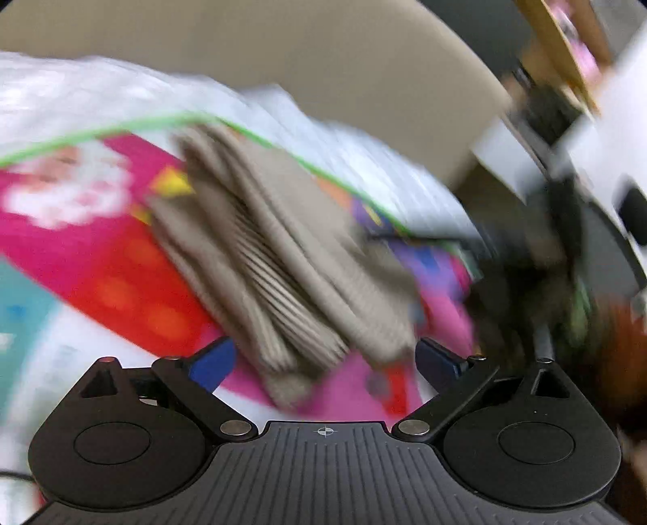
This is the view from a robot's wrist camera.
Let me know the depth of the spot at (559, 98). I need it in cm. Leave out the unit. Answer: 104
Which is closer: the spot at (508, 51), the spot at (156, 332)? Answer: spot at (156, 332)
camera to the spot at (196, 341) distance pls
I need it in cm. Leave out the unit. Answer: 18
Which lies at a shorter distance from the camera: the spot at (318, 121) or the spot at (290, 104)? Answer: spot at (290, 104)
What's the distance to the spot at (104, 368) from the camera position? I need it in cm. Leave out the unit. Answer: 8
